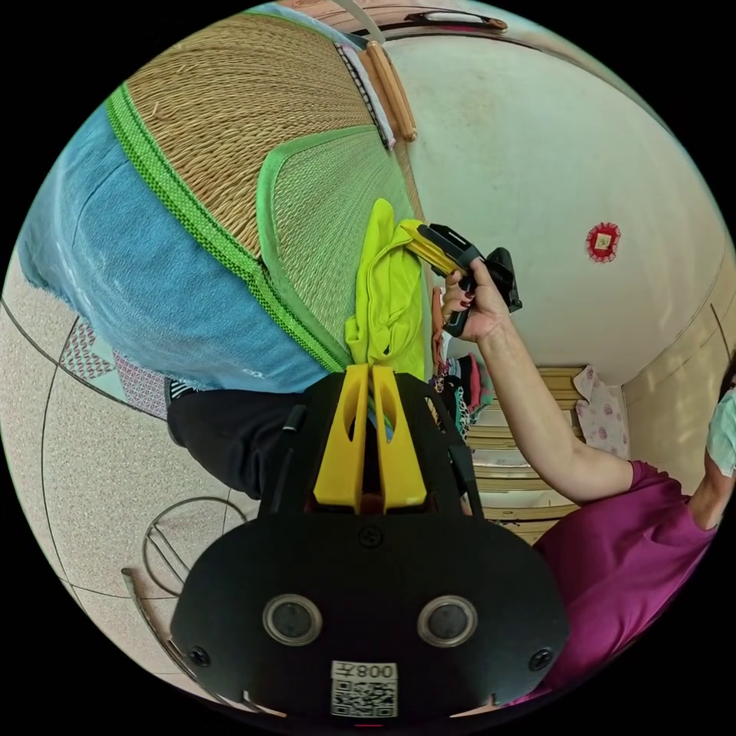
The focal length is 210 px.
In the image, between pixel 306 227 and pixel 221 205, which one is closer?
pixel 221 205

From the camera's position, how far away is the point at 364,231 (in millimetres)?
296

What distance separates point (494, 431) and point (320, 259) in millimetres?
2218

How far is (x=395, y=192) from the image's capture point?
1.651ft

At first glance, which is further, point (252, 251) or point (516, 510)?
point (516, 510)

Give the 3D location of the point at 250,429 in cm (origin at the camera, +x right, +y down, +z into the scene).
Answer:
(-14.3, 6.5, 22.7)

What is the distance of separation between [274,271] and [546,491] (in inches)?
95.97

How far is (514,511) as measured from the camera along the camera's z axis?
57.33 inches

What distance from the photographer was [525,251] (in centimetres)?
96.2

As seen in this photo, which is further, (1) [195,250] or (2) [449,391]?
(2) [449,391]

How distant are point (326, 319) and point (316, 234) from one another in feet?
0.277

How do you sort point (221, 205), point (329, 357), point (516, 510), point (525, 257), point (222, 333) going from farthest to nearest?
point (516, 510), point (525, 257), point (329, 357), point (222, 333), point (221, 205)

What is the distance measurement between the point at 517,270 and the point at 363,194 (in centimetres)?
128.6

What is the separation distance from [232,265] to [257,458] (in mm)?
199

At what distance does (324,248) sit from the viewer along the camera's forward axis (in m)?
0.193

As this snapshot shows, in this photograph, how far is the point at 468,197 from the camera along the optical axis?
0.807 meters

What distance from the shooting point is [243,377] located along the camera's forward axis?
0.707 feet

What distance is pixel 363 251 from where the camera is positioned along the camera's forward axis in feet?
0.936

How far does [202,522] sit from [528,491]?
2.375 m

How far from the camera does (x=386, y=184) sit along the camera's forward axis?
1.376ft

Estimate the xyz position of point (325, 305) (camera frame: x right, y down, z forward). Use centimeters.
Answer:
(-4.4, -6.7, 19.7)

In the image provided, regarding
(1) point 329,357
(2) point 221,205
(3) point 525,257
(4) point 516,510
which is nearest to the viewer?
(2) point 221,205

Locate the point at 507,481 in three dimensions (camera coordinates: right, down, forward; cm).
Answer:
(129.0, 100.4, 162.3)
